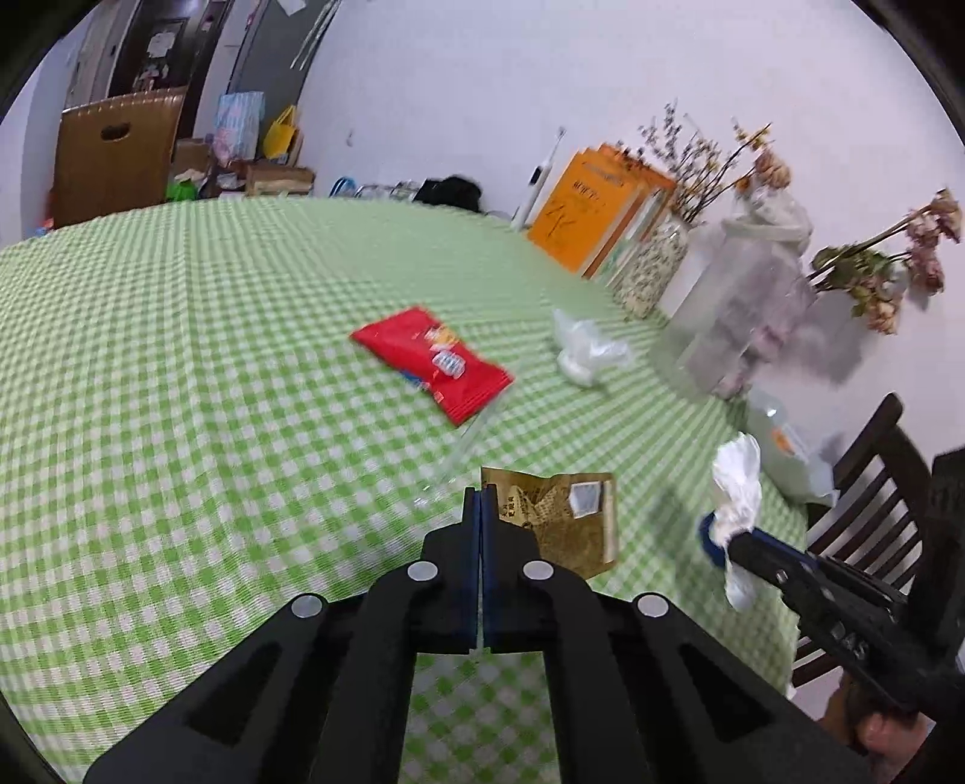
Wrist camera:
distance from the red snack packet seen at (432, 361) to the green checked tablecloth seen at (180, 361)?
186 millimeters.

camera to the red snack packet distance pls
252 millimeters.

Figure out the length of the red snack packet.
100 millimeters.

